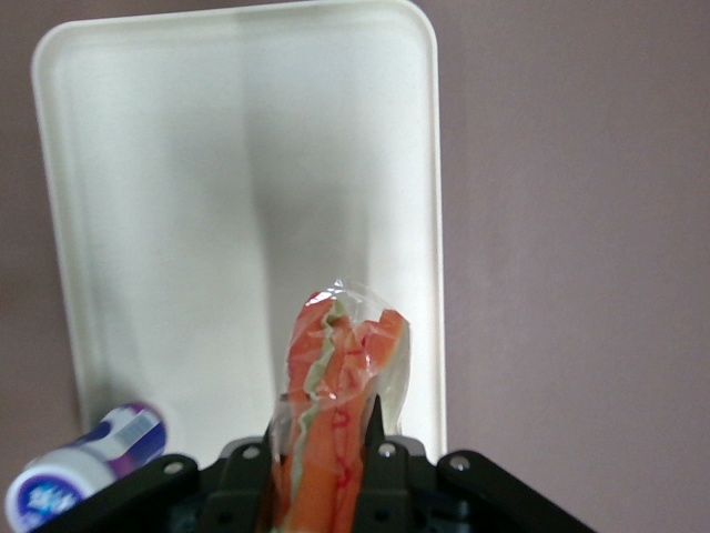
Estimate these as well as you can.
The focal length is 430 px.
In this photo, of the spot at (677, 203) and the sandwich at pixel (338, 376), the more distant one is the spot at (677, 203).
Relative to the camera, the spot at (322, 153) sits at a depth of 28.8cm.
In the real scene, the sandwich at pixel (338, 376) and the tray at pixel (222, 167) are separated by 19.7cm, point to point.
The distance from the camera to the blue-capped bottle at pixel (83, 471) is 24.5cm.
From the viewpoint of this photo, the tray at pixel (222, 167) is 29.3cm away.
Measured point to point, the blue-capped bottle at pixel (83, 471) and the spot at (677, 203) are 40.6cm apart.
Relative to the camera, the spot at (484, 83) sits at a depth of 27.7cm.
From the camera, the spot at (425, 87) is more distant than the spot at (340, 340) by 10.7cm.
